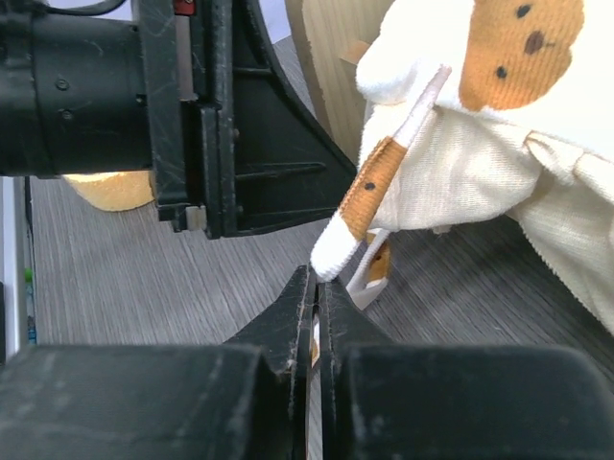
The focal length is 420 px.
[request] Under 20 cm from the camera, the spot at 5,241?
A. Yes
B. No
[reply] B
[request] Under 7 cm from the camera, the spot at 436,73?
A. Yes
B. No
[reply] B
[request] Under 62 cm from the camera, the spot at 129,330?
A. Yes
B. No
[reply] A
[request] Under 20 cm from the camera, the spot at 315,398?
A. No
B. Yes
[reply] B
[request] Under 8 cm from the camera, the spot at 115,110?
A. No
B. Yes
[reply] A
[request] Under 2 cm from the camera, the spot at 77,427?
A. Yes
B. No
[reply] B
